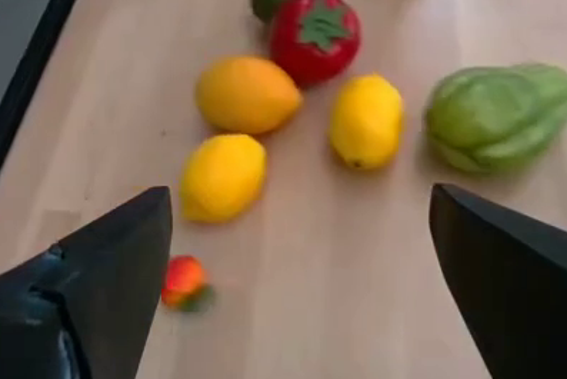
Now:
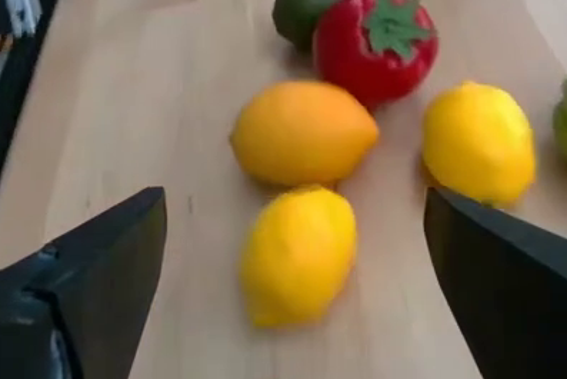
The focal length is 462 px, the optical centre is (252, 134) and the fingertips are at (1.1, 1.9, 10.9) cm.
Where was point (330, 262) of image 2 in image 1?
[239, 188]
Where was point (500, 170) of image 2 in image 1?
[370, 141]
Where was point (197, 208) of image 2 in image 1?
[168, 136]
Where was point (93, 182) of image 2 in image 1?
[99, 111]
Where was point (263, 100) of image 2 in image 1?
[219, 69]
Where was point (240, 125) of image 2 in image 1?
[201, 85]
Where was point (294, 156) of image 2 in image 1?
[236, 112]
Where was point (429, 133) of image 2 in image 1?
[332, 108]
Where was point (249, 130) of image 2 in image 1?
[206, 89]
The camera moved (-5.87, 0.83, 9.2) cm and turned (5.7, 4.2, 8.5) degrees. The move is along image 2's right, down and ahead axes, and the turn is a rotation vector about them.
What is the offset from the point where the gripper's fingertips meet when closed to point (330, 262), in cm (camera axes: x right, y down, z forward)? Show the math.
Match in image 1: (239, 188)
Lens distortion: small
Without the rotation = (239, 188) rotated by (-5.7, -4.2, -8.5) degrees = (216, 239)
Parallax in x = 216 - 330 = -114 px
Pixels from centre = 216 - 252 = -36 px
Depth = (focal length × move right - pixels from centre × move ahead) / parallax = (462 × (-5.87) - (-36) × 9.2) / (-114) = (-2711.94 - (-331.2)) / (-114) = -2380.74 / (-114) = 20.9 cm
Right of the camera = (x - centre x) × depth / focal length = (330 - 252) × 20.9 / 462 = 3.5 cm
Down from the camera = (y - centre y) × depth / focal length = (262 - 134) × 20.9 / 462 = 5.8 cm
Offset = (right, down, depth) - fingertips = (3.5, 5.8, 20.9) - (1.1, 1.9, 10.9) = (2.4, 3.9, 10.0) cm
Between the fingers? no
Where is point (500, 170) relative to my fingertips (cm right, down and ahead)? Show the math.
Match in image 1: (370, 141)
Lens distortion: small
Without the rotation = (370, 141) rotated by (-5.7, -4.2, -8.5) degrees = (338, 172)
Parallax in x = 338 - 500 = -162 px
Pixels from centre = 338 - 252 = 86 px
Depth = (focal length × move right - pixels from centre × move ahead) / parallax = (462 × (-5.87) - 86 × 9.2) / (-162) = (-2711.94 - 791.2) / (-162) = -3503.14 / (-162) = 21.6 cm
Right of the camera = (x - centre x) × depth / focal length = (500 - 252) × 21.6 / 462 = 11.6 cm
Down from the camera = (y - centre y) × depth / focal length = (170 - 134) × 21.6 / 462 = 1.7 cm
Offset = (right, down, depth) - fingertips = (11.6, 1.7, 21.6) - (1.1, 1.9, 10.9) = (10.5, -0.2, 10.7) cm
Between the fingers? no
